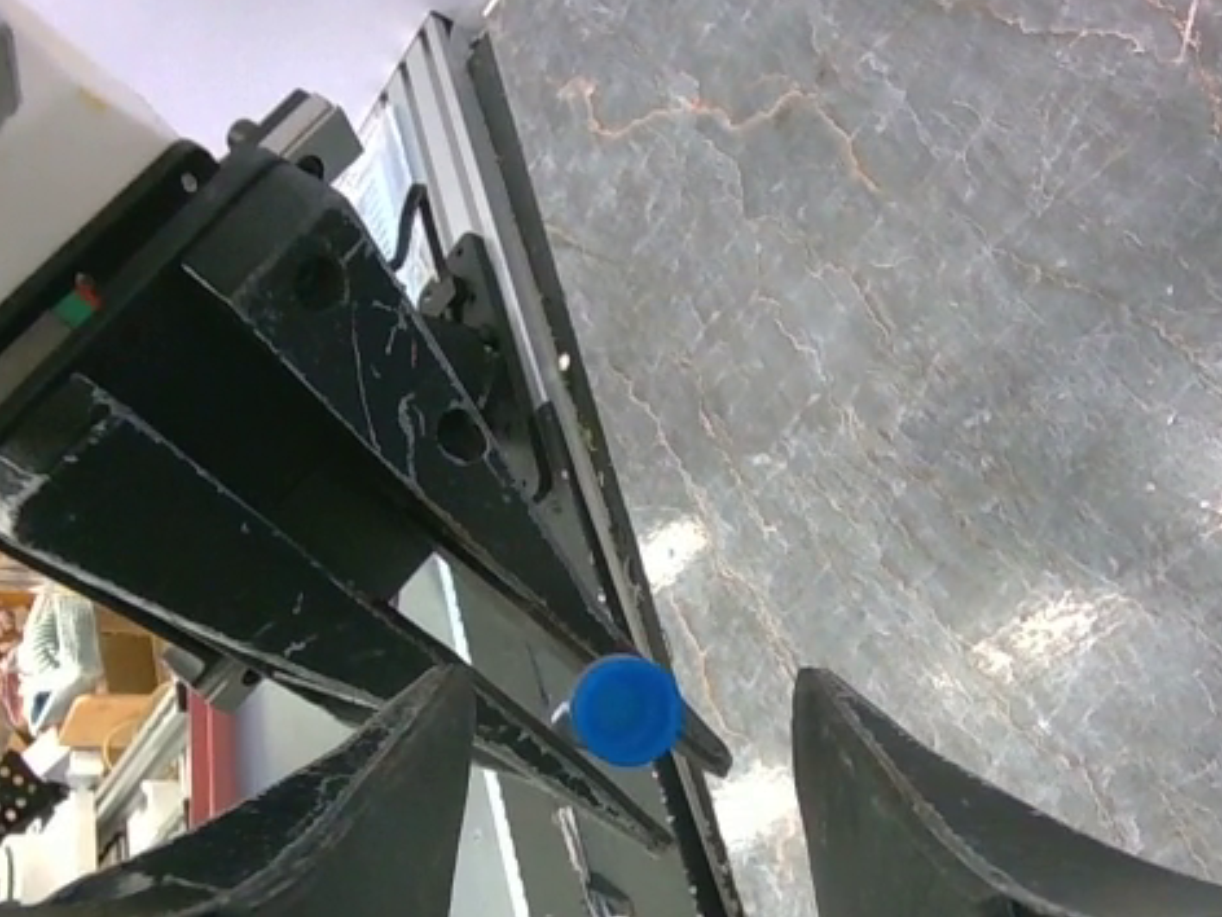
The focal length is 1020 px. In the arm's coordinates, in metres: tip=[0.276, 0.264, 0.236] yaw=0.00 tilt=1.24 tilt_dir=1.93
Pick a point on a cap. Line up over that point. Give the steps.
Cap: pixel (627, 708)
Spot straight below the gripper: (1179, 732)
Offset right in the image ≈ 0.020 m, after correcting for the viewing angle (in raw pixels, the point is left of the landing spot)
Offset up in the image ≈ -0.005 m, after correcting for the viewing angle (in raw pixels, the point is above the landing spot)
Image right, in the arm's axes = (cos(yaw), sin(yaw)) = (cos(0.00), sin(0.00)) = (1.000, 0.000)
Image up, in the arm's axes = (-sin(yaw), cos(yaw)) = (0.000, 1.000)
Move = offset right × image right + offset up × image up = 0.020 × (1.000, 0.000) + (-0.005) × (0.000, 1.000) = (0.020, -0.005) m
Goal = tip + move = (0.276, 0.264) + (0.020, -0.005) = (0.296, 0.259) m
Distance to move = √(0.020² + (-0.005)²) = 0.021 m
Lined up before the move (within 0.02 m)? 0.021 ≥ 0.02, so no
